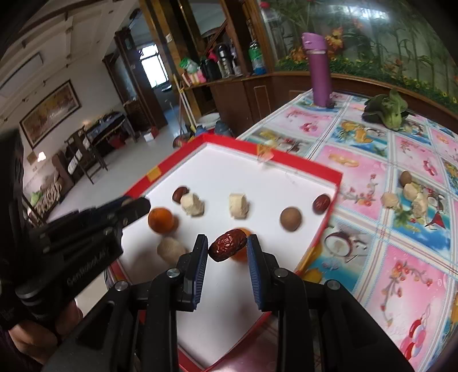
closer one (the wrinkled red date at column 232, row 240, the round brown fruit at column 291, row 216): wrinkled red date
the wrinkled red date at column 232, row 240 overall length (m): 0.03
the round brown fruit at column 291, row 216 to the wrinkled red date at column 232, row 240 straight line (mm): 83
